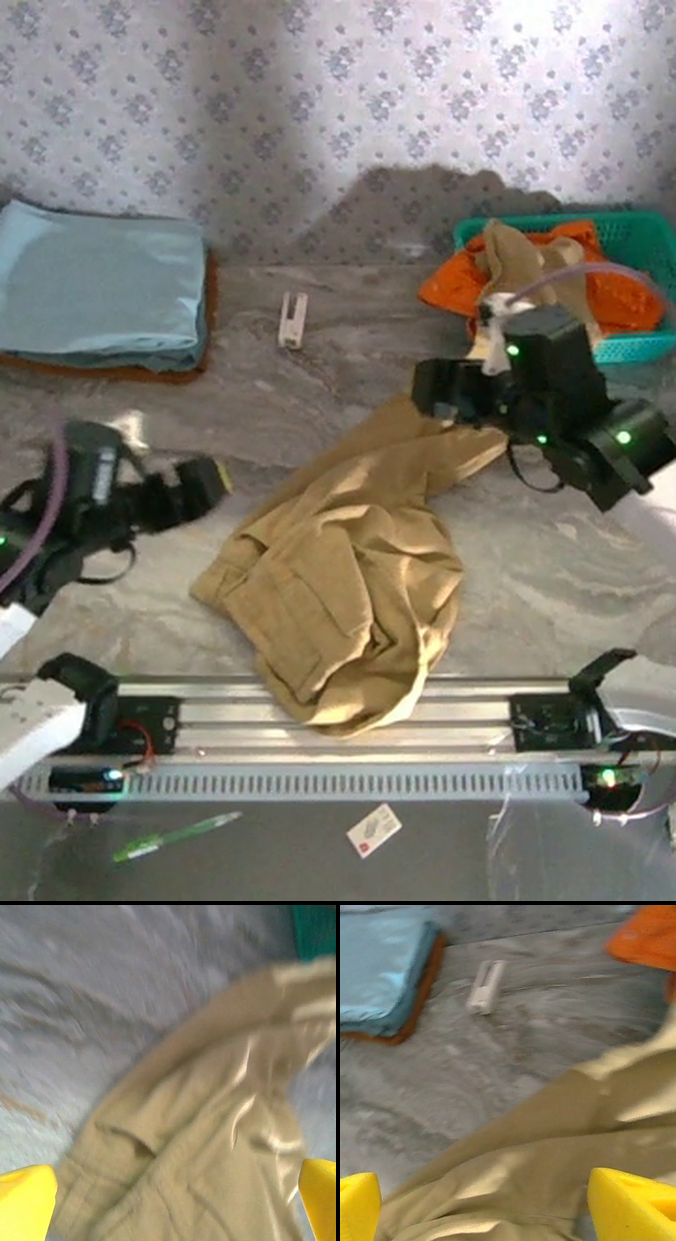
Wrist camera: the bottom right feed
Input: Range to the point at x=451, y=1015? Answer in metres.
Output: About 0.540 metres.
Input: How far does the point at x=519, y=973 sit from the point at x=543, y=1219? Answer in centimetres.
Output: About 39.4 centimetres.
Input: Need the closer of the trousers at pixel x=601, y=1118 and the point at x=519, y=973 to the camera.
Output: The trousers at pixel x=601, y=1118.
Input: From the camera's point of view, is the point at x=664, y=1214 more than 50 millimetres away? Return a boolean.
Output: True
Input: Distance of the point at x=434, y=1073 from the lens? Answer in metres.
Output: About 0.495 metres.
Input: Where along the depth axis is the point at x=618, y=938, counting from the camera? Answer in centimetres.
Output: About 36.7 centimetres.
